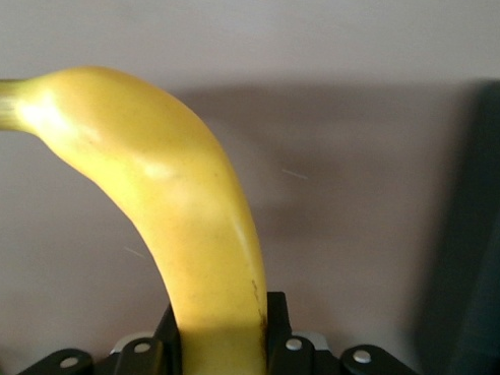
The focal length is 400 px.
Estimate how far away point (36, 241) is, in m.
0.323
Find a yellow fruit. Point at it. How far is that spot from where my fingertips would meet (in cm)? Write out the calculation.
Where the fingertips would meet: at (229, 314), depth ≈ 16.4 cm
Yellow fruit: at (112, 125), depth ≈ 10.9 cm
Forward = object depth - fingertip depth = 10.9 - 16.4 = -5.5 cm
Right of the fingertips ≈ -2.9 cm
Down from the fingertips ≈ -7.3 cm
Distance = sqrt(forward^2 + right^2 + down^2) = sqrt((-5.5)^2 + (-2.9)^2 + (-7.3)^2) = 9.6 cm
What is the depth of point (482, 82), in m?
0.260
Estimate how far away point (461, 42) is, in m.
0.252
